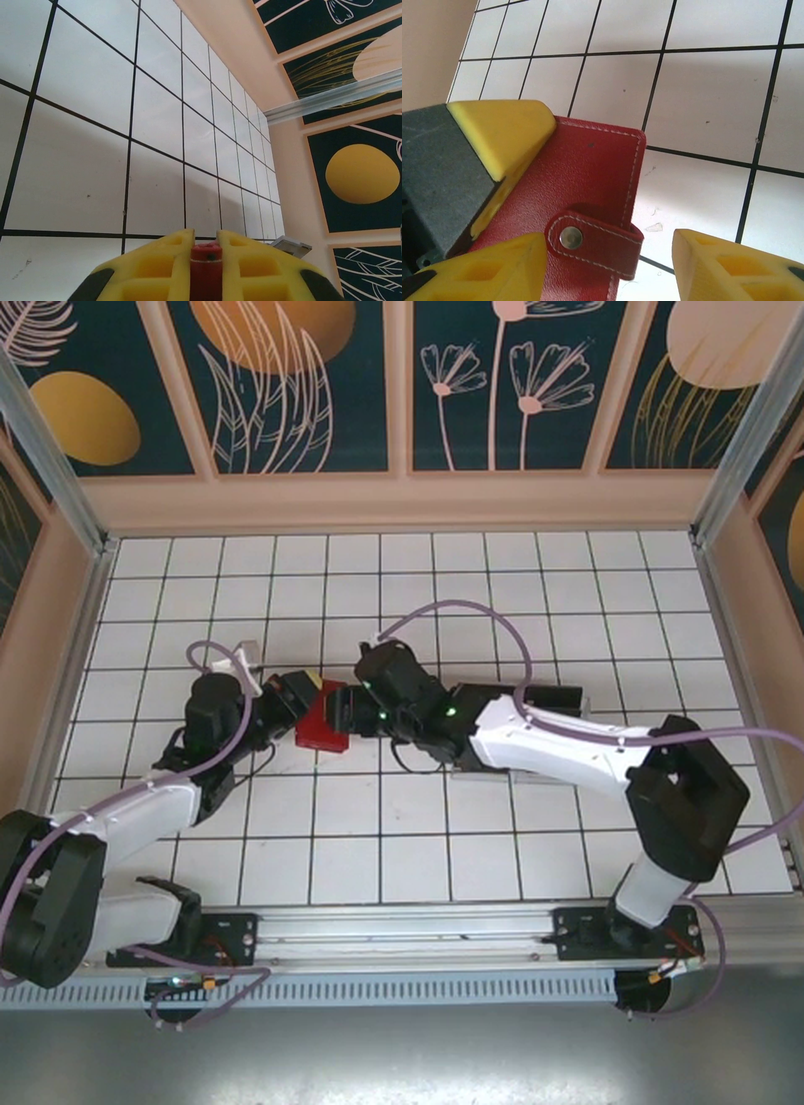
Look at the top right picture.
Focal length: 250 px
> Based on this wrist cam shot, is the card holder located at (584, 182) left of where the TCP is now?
Yes.
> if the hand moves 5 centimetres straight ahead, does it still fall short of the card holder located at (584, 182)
No.
